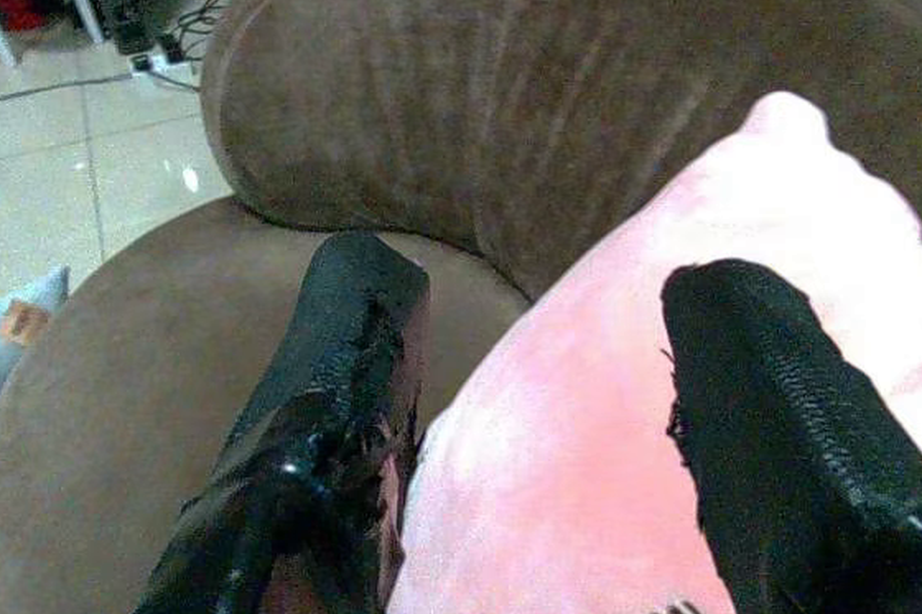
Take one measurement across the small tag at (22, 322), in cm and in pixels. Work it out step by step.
True size ≈ 3.7 cm
Endpoints: (14, 341), (31, 305)
Apparent size = √((31 - 14)² + (341 - 305)²) = 40 px
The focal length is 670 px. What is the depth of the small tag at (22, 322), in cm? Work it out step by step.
Distance from the camera = focal length · true size / apparent size = 670 · 3.7 / 40 = 62.0 cm
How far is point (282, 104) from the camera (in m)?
0.648
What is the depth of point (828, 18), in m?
0.435
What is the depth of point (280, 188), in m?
0.693
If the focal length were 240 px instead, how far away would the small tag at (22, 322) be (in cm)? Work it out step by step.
Distance from the camera = focal length · true size / apparent size = 240 · 3.7 / 40 = 22.2 cm
